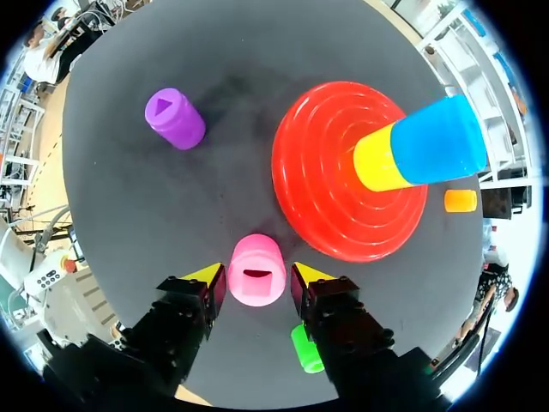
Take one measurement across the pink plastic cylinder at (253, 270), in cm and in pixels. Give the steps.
True span ~ 3.3 cm
Opposite edges: (226, 272), (285, 268)
Apparent span = sqrt((285 - 226)**2 + (272 - 268)**2) = 59 px
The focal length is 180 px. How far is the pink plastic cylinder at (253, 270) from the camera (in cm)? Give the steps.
Depth = focal length * true span / apparent span = 180 * 3.3 / 59 = 10.1 cm
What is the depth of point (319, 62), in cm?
15.2
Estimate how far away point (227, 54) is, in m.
0.148
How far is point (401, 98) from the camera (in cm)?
15.7
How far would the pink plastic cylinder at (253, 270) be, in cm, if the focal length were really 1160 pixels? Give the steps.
Depth = focal length * true span / apparent span = 1160 * 3.3 / 59 = 64.9 cm
